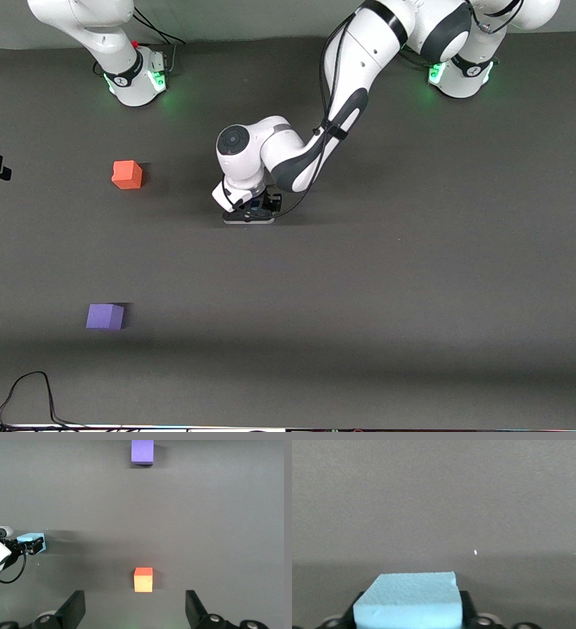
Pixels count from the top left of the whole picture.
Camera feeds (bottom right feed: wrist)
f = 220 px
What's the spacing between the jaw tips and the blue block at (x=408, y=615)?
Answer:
roughly 2.1 inches
